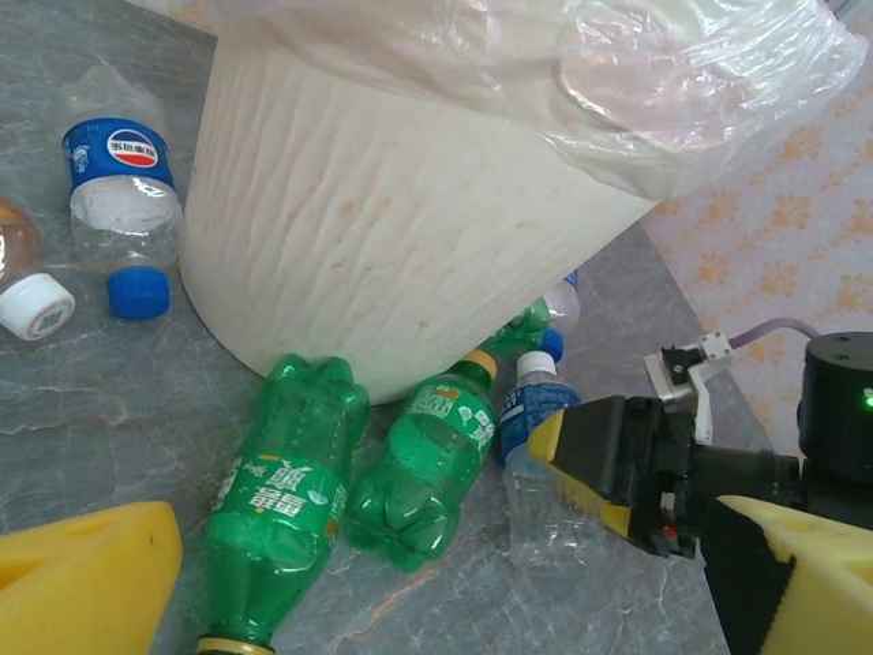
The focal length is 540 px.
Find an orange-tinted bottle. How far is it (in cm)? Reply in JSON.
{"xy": [37, 306], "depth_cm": 24.7}
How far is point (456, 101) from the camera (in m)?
0.179
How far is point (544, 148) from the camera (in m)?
0.189
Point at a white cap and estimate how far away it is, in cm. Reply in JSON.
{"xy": [532, 362], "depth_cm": 41.2}
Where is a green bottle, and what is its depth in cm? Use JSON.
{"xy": [523, 333], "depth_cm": 43.0}
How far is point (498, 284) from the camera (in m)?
0.261
